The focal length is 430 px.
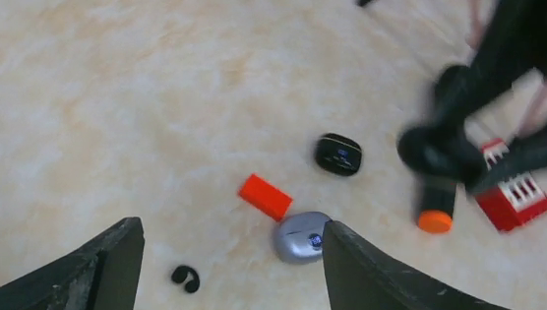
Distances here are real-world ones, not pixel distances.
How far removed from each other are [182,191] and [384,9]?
0.43 m

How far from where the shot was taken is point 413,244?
45.6 centimetres

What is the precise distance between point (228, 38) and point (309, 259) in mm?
301

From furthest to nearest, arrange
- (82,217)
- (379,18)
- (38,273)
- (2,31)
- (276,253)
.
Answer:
(379,18), (2,31), (276,253), (82,217), (38,273)

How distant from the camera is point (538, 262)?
1.598ft

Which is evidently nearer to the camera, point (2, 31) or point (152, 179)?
point (152, 179)

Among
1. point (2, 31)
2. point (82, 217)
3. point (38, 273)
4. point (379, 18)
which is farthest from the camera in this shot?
point (379, 18)

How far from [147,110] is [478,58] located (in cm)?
32.4

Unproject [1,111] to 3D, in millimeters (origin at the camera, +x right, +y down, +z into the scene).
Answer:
(-279, -45, 409)

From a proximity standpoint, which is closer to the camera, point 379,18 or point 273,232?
point 273,232

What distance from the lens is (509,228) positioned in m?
0.49

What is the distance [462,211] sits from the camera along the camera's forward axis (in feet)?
1.64

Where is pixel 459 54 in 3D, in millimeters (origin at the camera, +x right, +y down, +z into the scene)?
(266, -144, 650)

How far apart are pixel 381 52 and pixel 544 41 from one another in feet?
1.20

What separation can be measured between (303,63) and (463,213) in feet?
0.85

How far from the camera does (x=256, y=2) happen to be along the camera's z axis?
0.60 metres

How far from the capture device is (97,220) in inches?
14.87

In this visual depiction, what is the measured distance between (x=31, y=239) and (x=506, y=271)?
1.566 ft

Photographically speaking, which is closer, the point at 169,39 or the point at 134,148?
the point at 134,148

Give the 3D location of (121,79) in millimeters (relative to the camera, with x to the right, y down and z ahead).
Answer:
(-172, -86, 470)

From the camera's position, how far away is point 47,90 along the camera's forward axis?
43.7 cm

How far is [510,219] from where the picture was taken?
0.49 meters

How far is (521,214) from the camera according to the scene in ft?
1.59
